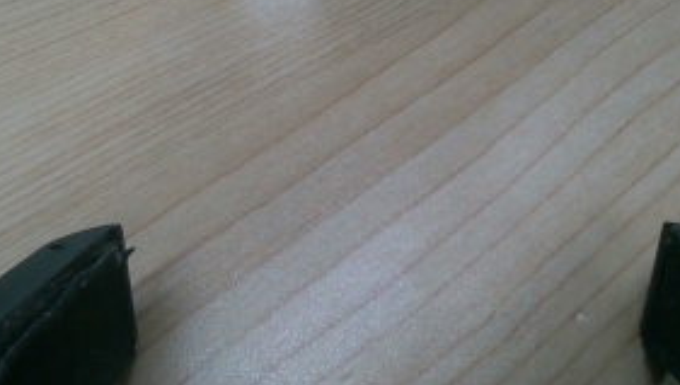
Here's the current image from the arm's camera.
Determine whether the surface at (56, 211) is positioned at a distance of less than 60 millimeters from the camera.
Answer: no
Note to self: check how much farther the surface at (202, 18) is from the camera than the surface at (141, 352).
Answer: approx. 39 millimeters
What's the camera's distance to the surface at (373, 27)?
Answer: approx. 133 millimeters
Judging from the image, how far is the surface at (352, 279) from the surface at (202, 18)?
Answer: approx. 78 millimeters
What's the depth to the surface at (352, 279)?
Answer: approx. 102 millimeters
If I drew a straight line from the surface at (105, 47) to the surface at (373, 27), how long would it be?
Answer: approx. 66 millimeters
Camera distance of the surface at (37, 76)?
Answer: approx. 125 millimeters
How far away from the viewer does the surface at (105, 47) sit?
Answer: approx. 129 millimeters
